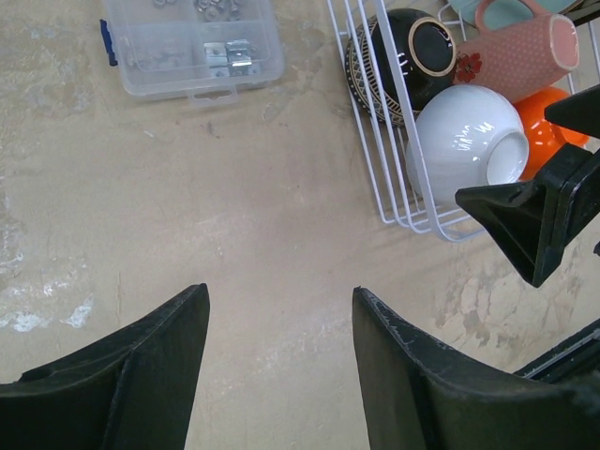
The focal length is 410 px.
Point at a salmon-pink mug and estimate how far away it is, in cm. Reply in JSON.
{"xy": [521, 55], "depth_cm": 36.6}
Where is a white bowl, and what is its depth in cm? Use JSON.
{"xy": [472, 138], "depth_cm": 34.5}
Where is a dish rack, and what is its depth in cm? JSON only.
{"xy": [433, 217], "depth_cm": 34.2}
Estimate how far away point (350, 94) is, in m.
0.424
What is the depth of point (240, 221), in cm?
37.6
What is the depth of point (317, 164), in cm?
40.7
